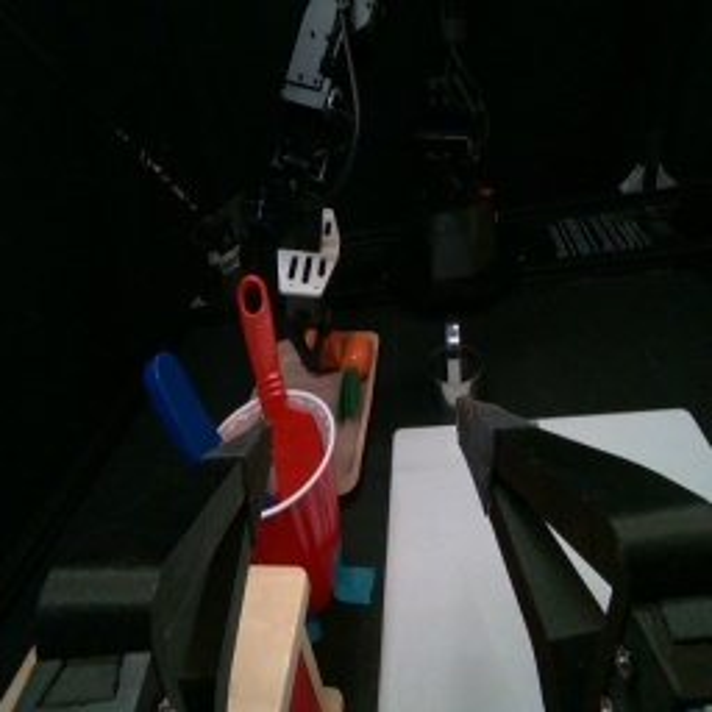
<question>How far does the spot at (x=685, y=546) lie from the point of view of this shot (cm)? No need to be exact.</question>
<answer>It's about 7 centimetres away.</answer>
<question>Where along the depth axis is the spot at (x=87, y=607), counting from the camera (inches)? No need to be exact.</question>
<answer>Roughly 3 inches from the viewpoint.</answer>
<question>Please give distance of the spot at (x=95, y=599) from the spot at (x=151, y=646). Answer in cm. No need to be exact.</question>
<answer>1 centimetre</answer>
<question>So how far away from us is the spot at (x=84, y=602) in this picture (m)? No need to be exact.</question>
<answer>Looks like 0.07 metres.</answer>
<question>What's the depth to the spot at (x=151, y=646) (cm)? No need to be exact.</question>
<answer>That's 7 centimetres.</answer>
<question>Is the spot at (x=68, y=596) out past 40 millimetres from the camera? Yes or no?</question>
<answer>Yes</answer>
